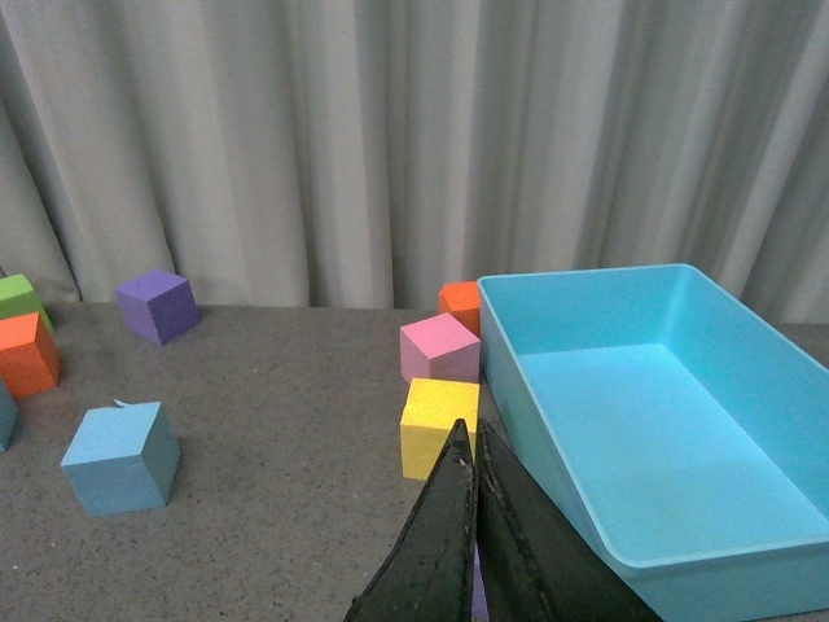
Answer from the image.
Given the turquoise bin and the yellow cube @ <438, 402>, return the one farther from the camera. turquoise bin
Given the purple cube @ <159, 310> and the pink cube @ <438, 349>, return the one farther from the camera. purple cube
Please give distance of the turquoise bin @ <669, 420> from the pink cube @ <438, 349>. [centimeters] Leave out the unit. 22.5
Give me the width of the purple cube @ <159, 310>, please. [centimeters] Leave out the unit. 8.0
